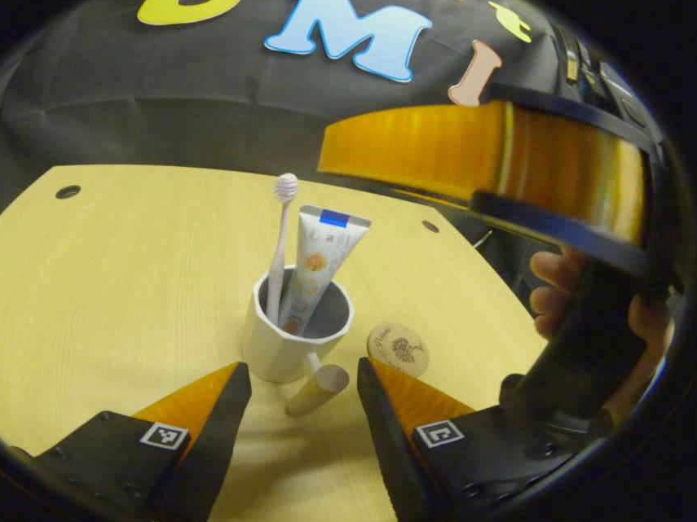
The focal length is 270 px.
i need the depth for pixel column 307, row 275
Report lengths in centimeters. 18.6 cm
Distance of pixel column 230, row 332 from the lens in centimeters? 25.8 cm
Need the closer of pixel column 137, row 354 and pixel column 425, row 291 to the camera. pixel column 137, row 354
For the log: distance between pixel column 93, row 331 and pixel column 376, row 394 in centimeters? 29.1 cm
